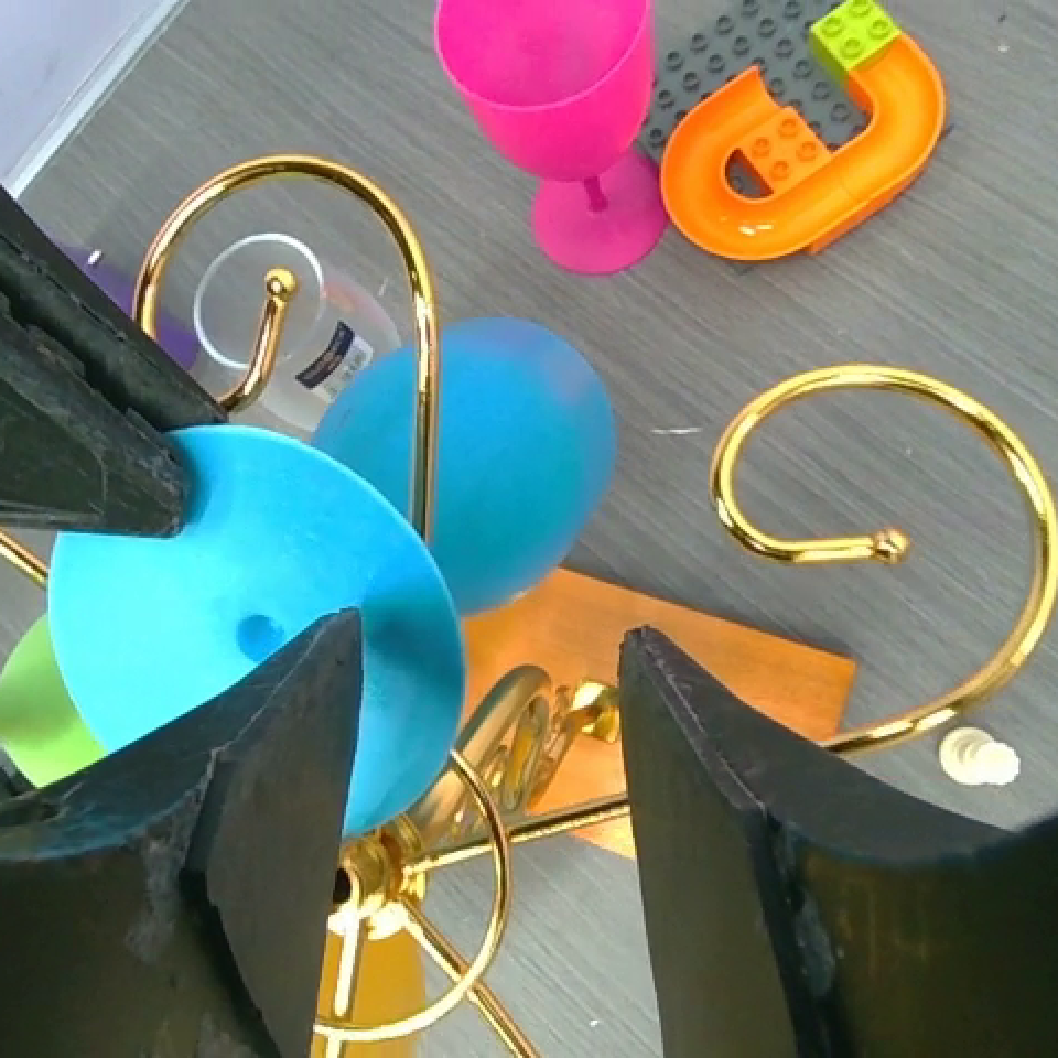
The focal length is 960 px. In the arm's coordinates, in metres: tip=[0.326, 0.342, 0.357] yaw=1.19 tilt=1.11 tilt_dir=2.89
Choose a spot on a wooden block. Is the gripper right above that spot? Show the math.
Wooden block: pixel (556, 629)
Where the gripper would land: (481, 639)
Offset right in the image ≈ -0.045 m (as if seen from straight overhead; perspective puts the point's pixel right of the landing spot)
Offset up in the image ≈ 0.037 m
Image right, in the arm's axes = (cos(yaw), sin(yaw)) = (cos(1.19), sin(1.19)) = (0.372, 0.928)
Image up, in the arm's axes = (-sin(yaw), cos(yaw)) = (-0.928, 0.372)
Move = offset right × image right + offset up × image up = -0.045 × (0.372, 0.928) + 0.037 × (-0.928, 0.372) = (-0.051, -0.028) m
Goal = tip + move = (0.326, 0.342) + (-0.051, -0.028) = (0.275, 0.314) m
Distance to move = √((-0.051)² + (-0.028)²) = 0.058 m
Lined up (within 0.02 m)? 0.058 ≥ 0.02, so no
